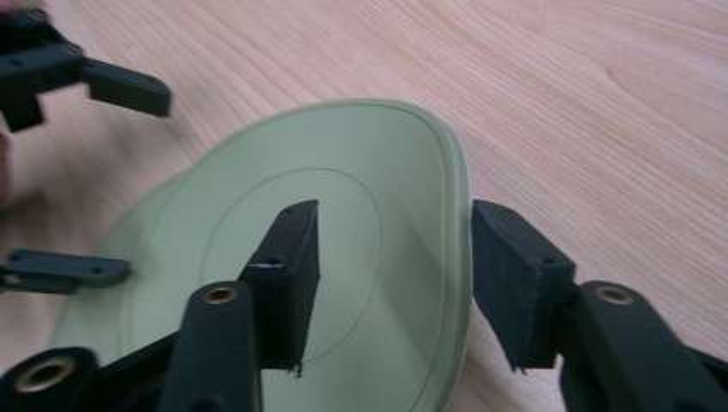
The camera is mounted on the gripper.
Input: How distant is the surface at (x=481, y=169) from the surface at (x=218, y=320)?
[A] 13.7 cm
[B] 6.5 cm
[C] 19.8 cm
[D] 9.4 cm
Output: A
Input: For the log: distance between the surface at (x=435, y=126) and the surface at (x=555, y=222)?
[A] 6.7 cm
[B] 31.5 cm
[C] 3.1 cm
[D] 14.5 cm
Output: A
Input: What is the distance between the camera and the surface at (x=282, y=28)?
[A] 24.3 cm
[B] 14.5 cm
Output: A
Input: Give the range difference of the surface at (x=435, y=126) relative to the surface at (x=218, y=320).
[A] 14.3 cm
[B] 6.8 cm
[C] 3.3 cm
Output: B
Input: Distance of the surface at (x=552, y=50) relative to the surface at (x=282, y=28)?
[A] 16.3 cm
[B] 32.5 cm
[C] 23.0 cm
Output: A
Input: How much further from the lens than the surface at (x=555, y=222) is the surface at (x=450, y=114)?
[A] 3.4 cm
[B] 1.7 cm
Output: A
